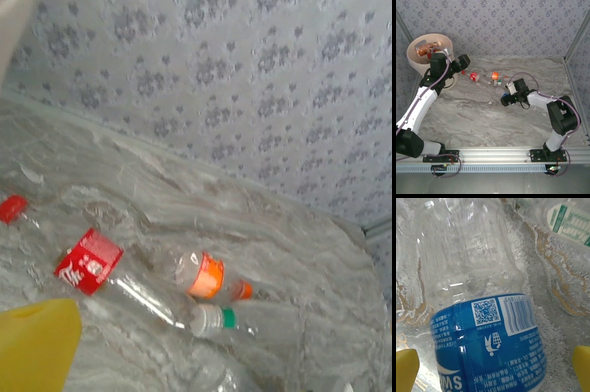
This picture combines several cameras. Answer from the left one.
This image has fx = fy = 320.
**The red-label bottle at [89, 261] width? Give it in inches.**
1.8 inches

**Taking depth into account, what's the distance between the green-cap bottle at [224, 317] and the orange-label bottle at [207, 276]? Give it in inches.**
2.2 inches

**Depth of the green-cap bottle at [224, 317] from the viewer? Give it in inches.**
16.1 inches

